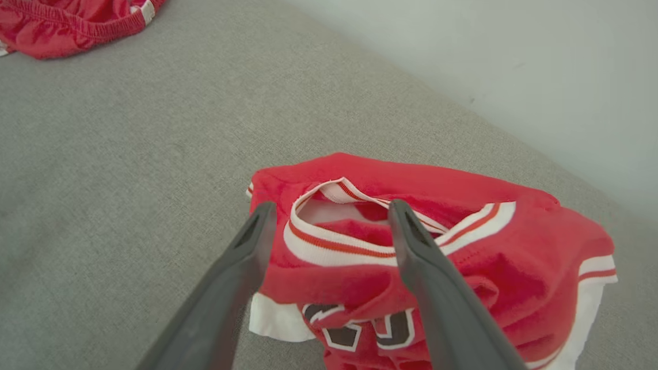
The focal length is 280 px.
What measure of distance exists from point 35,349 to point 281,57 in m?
0.350

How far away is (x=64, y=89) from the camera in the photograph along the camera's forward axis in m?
0.302

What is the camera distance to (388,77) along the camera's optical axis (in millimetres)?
356

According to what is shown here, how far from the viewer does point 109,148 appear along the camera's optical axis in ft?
0.871

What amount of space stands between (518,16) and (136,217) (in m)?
0.526

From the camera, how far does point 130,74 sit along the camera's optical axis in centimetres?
31.4

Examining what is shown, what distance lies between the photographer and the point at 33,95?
0.298 metres

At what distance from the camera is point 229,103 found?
29.8 centimetres

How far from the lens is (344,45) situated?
381 mm

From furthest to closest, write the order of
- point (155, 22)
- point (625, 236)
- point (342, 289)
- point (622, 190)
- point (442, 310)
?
point (622, 190), point (155, 22), point (625, 236), point (342, 289), point (442, 310)

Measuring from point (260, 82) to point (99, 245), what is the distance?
21.6 centimetres

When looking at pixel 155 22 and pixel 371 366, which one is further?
pixel 155 22

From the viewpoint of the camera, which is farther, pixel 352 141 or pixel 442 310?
pixel 352 141

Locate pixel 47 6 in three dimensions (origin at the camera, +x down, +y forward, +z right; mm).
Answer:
(-199, 314, -312)

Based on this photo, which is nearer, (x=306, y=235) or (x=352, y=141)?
(x=306, y=235)

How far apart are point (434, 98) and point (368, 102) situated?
0.088 meters

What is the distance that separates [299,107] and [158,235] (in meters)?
0.179

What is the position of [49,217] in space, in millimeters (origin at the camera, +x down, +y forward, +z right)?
(27, 237, -236)

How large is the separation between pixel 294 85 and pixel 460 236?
0.252m

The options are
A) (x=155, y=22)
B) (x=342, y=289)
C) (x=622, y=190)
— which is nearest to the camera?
(x=342, y=289)

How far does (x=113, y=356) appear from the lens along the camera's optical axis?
191 millimetres

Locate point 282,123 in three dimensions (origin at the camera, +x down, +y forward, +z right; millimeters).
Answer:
(-62, 289, -46)

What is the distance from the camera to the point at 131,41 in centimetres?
34.3
